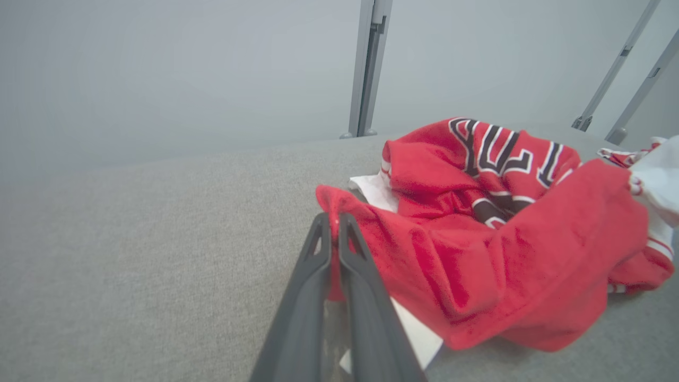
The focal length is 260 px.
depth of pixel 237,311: 158 mm.
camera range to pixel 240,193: 250 mm.
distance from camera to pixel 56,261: 176 mm.
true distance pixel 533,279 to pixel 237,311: 159 mm.
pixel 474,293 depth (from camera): 101 mm.
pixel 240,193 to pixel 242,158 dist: 84 mm.
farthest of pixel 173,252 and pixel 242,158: Pixel 242,158.
